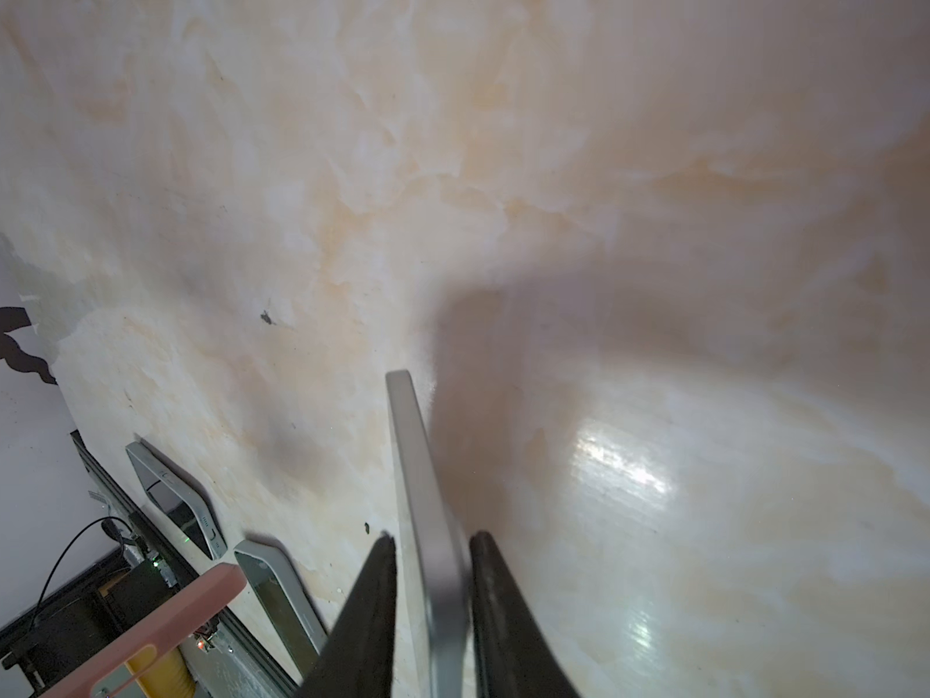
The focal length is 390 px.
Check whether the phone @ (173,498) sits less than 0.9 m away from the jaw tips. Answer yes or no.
yes
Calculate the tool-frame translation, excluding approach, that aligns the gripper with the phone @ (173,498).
0.257 m left, then 0.216 m down
